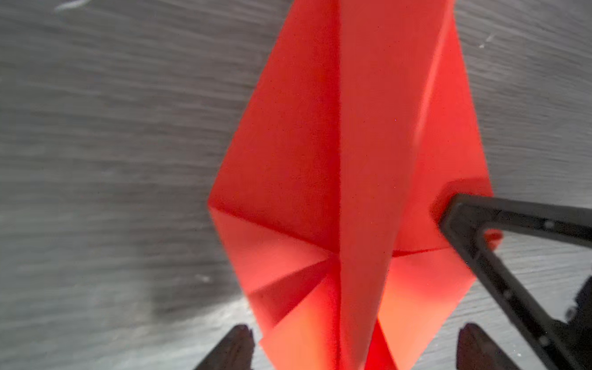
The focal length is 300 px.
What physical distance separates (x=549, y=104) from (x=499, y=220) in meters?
0.094

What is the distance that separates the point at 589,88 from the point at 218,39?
194 mm

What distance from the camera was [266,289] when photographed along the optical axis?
98 mm

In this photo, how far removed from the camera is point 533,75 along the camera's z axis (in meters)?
0.128

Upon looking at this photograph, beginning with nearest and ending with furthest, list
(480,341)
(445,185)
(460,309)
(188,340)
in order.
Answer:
(480,341) < (445,185) < (188,340) < (460,309)

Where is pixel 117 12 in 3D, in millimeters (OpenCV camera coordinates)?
(-48, -45, 92)

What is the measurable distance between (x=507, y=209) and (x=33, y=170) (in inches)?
5.52

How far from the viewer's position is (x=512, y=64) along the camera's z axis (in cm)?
12.4

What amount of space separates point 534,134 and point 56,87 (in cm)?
19.4

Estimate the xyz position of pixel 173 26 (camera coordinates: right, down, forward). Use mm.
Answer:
(-35, -44, 95)

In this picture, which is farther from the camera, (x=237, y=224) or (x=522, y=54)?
(x=522, y=54)

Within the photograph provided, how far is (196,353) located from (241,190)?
6.5cm

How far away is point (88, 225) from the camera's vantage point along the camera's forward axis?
0.337 ft

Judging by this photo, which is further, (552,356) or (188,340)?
(188,340)

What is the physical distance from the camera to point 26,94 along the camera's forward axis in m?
0.092

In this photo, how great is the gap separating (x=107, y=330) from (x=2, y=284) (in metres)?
0.029

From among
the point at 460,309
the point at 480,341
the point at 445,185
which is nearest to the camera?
the point at 480,341

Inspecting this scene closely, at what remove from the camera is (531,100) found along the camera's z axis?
13.1cm

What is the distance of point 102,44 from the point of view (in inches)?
3.65

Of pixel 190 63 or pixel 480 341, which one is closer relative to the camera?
pixel 480 341

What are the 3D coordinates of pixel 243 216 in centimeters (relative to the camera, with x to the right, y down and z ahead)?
(-1.5, 0.9, 9.5)

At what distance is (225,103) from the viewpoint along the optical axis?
0.336 feet

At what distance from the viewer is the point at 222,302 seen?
0.386 ft
